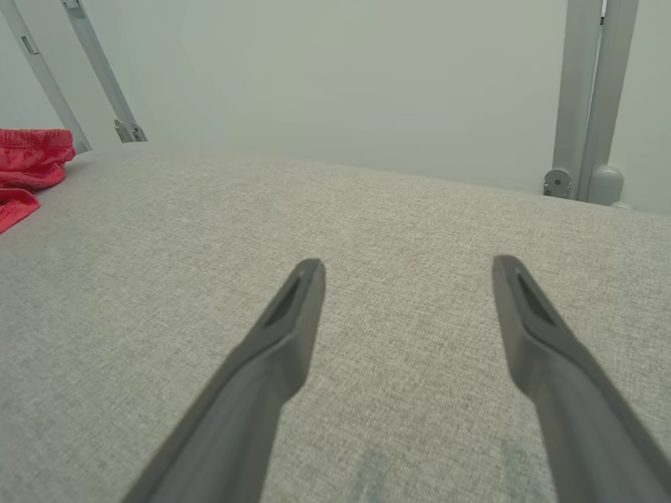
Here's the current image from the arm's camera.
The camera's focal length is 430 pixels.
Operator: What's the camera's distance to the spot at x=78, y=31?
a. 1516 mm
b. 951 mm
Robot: b
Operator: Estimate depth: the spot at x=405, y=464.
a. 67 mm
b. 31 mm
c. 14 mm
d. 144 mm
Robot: d
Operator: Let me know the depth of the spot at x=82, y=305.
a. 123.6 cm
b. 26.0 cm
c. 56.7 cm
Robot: b
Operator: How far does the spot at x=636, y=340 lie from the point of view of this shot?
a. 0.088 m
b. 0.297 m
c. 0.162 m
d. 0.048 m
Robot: c
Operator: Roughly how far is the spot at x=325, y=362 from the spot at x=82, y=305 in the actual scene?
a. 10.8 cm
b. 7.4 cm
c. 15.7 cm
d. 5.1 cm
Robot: c
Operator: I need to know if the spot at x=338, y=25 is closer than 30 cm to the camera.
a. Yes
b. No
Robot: b
